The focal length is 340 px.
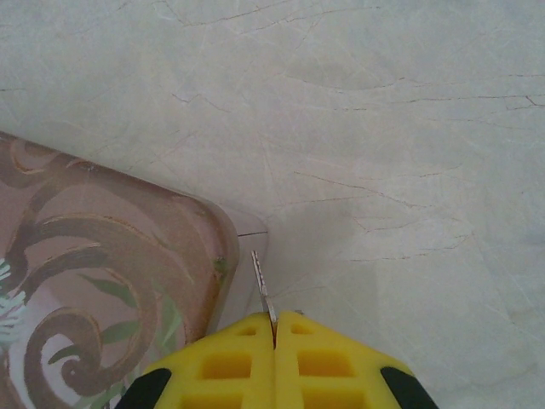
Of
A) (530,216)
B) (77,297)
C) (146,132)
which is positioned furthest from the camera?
(146,132)

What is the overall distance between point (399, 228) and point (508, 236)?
4.6 cm

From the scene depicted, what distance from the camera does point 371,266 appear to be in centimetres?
15.1

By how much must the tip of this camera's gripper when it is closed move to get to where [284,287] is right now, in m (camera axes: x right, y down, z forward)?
(0.006, 0.003, 0.064)

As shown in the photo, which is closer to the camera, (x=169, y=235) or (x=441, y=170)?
(x=169, y=235)

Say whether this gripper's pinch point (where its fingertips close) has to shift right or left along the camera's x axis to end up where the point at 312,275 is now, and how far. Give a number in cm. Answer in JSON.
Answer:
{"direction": "right", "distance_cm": 1.9}

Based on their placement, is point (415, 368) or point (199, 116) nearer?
point (415, 368)

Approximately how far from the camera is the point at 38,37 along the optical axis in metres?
0.18

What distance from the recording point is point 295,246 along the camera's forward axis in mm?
157

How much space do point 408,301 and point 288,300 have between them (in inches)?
2.11

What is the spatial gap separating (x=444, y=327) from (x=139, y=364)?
0.12 m

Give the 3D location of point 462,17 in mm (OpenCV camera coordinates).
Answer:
(88, -85, 151)

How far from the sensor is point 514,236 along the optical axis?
0.14m

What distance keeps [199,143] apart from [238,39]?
5.5 centimetres

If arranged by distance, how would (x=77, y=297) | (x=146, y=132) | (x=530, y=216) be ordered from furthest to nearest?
(x=146, y=132) > (x=530, y=216) > (x=77, y=297)

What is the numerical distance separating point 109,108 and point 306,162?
107 millimetres

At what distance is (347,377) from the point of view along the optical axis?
0.200ft

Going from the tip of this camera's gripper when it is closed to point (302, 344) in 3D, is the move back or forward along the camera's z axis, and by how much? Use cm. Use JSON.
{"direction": "back", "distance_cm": 2.0}

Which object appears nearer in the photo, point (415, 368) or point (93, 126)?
point (415, 368)

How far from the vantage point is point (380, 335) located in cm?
14.9

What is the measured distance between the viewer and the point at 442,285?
14.6 cm

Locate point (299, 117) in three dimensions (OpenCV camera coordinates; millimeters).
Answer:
(15, -42, 160)

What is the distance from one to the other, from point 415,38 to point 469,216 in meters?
0.09

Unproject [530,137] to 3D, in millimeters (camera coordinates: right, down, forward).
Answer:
(114, -30, 144)

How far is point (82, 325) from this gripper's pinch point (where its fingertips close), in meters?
0.05

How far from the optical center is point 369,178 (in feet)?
0.50

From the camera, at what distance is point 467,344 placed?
0.472ft
